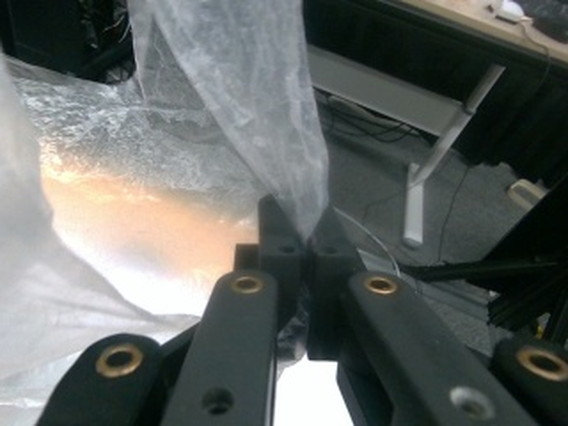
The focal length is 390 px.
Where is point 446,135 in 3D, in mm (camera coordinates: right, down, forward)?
(605, -290, 1482)

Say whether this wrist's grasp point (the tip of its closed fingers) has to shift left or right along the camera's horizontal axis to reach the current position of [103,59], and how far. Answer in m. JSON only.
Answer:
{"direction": "left", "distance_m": 0.750}

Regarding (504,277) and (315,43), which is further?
(315,43)

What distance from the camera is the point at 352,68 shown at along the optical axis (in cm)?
146.4

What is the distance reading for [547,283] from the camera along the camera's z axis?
1.095 m

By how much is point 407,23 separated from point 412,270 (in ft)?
2.484

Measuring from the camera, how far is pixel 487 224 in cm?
163.8

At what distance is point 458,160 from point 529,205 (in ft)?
1.173

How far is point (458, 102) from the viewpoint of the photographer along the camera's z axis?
1444 millimetres

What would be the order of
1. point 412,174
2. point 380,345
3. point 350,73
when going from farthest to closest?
point 412,174 > point 350,73 > point 380,345

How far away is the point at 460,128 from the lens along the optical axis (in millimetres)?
1445

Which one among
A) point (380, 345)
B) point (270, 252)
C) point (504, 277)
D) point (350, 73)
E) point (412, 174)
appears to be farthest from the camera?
point (412, 174)

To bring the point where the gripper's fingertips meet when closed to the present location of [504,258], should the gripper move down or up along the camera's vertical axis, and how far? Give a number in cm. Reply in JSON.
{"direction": "down", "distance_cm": 12.6}

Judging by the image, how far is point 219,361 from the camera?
0.182 ft

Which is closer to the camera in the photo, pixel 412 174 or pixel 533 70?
pixel 533 70

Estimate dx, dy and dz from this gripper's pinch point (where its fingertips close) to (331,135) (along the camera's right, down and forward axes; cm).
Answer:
(20.7, -35.7, 164.5)

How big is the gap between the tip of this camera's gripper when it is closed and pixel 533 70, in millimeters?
912

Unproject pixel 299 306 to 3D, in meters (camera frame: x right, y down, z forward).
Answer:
(0.003, 0.021, 0.088)

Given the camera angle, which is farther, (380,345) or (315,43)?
(315,43)

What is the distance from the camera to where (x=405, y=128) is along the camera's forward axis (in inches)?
77.53

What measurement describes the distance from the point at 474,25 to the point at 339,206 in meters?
0.755

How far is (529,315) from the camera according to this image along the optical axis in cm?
117.2

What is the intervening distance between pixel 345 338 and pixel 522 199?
2020 mm

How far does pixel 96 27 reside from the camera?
1504 mm

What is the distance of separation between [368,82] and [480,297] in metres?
0.855

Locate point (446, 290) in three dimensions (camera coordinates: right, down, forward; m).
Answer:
(0.523, 0.250, 1.279)

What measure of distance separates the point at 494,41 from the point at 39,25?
132.1 centimetres
